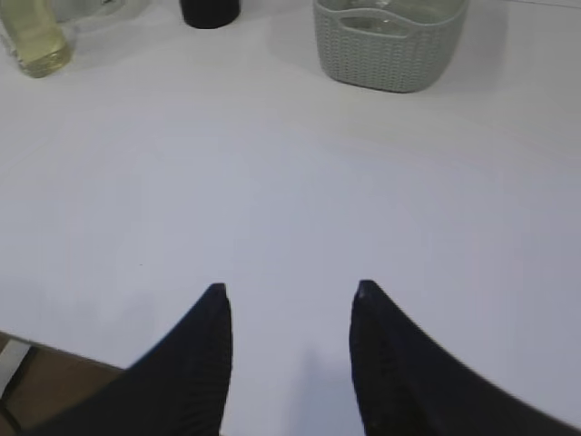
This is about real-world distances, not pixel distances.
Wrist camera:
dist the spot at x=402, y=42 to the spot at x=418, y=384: 16.3in.
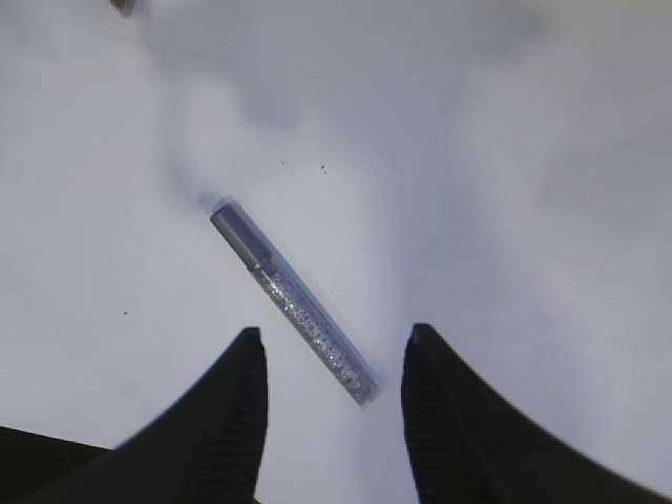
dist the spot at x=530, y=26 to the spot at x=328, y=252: 5.5in.
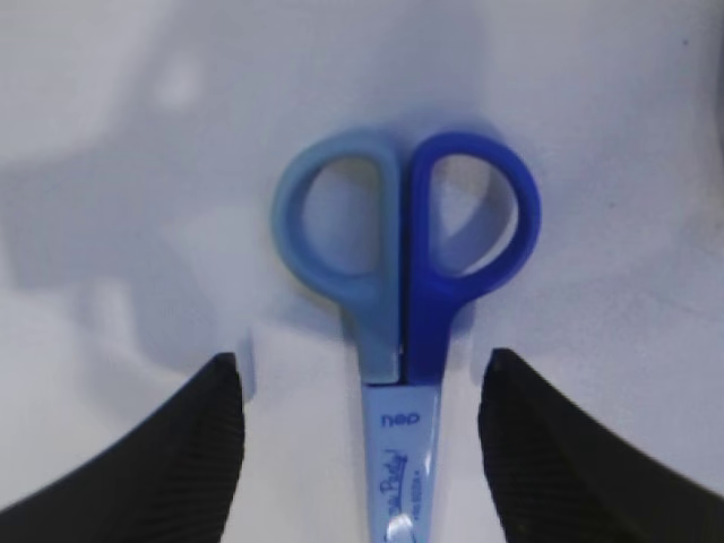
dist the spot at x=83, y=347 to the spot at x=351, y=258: 2.5in.
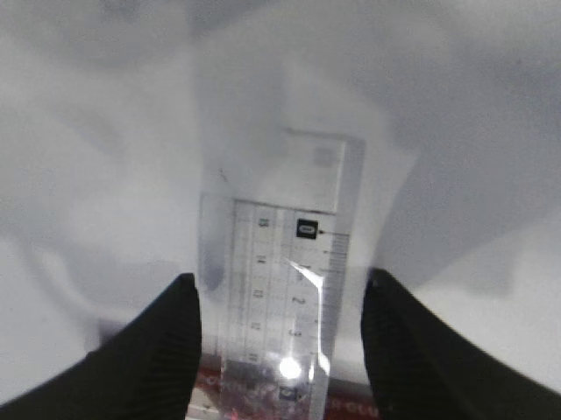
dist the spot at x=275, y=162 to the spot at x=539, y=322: 3.2in.
